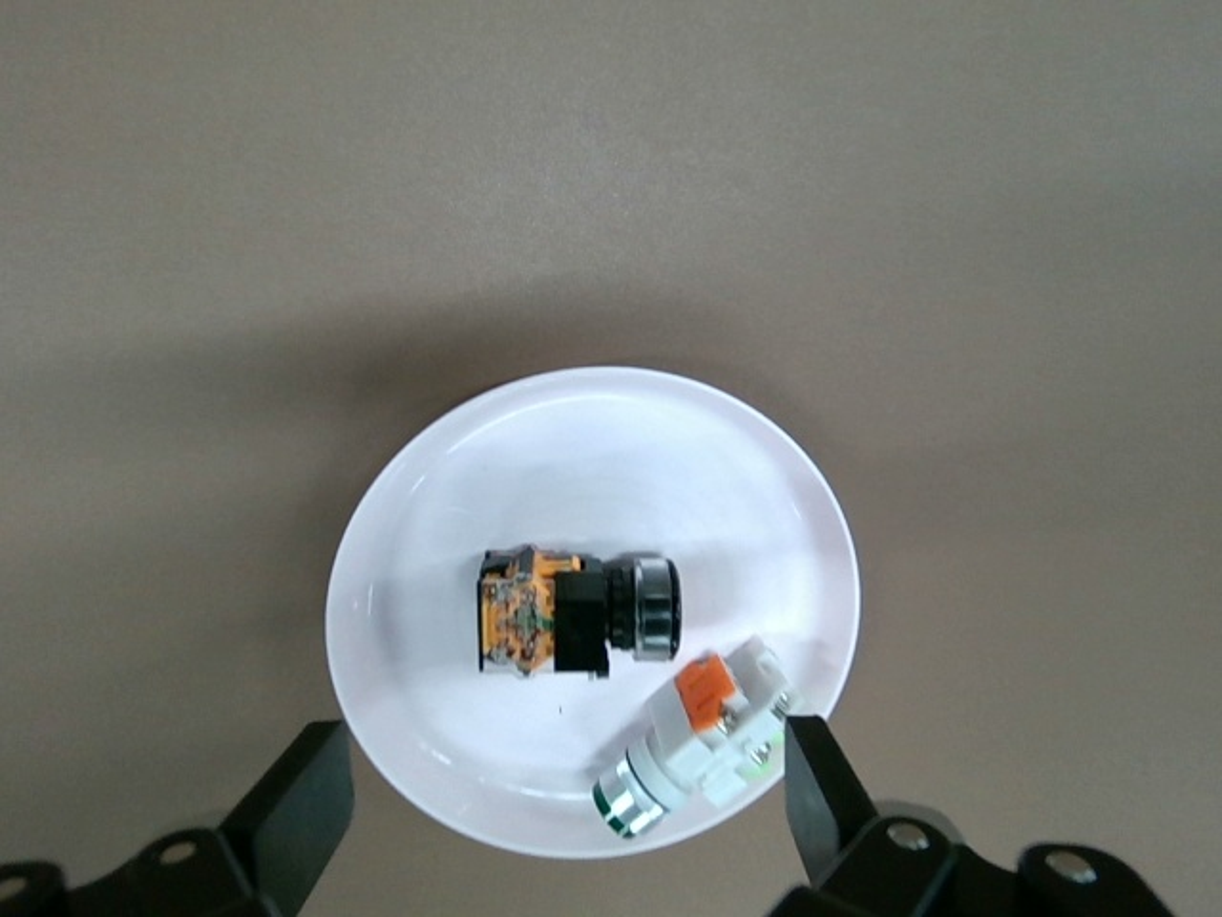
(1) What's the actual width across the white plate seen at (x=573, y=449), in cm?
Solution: Close to 18.9 cm.
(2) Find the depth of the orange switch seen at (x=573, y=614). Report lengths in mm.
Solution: It's roughly 245 mm from the lens.
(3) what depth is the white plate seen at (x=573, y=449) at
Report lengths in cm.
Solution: About 25.6 cm.
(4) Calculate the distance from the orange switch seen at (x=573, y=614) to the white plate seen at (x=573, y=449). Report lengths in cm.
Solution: Just about 5.6 cm.
